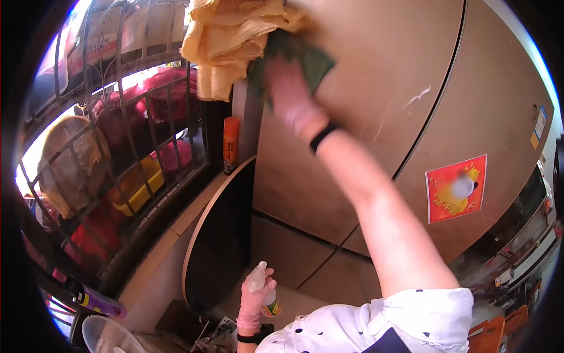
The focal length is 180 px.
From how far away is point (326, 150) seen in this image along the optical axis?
31.1 centimetres

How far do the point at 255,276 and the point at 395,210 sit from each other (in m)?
0.355

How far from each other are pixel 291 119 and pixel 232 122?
40.0 centimetres

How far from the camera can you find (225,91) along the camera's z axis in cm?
32.9

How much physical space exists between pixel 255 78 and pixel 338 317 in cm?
51.8

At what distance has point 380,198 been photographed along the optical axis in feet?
0.820

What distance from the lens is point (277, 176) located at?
1.944 ft

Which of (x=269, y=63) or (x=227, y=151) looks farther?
(x=227, y=151)

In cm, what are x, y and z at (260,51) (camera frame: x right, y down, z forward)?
(-5.6, -21.9, 25.3)

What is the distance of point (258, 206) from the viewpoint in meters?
0.681

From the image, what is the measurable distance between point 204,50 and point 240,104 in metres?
0.463

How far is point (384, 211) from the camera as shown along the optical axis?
0.760ft

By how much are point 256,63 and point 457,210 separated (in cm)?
70.7

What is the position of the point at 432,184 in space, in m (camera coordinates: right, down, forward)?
(0.375, 0.014, 0.381)

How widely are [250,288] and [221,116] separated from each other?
0.625m

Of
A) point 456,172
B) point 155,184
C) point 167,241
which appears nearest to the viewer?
point 456,172

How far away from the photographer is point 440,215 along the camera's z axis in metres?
0.417

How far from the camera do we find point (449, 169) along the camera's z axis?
33.8cm

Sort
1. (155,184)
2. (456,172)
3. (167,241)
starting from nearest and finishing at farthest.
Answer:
(456,172) < (167,241) < (155,184)

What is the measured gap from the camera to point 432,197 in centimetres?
40.2

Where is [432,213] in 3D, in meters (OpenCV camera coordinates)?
(0.428, 0.106, 0.430)

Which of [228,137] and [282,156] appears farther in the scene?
[228,137]
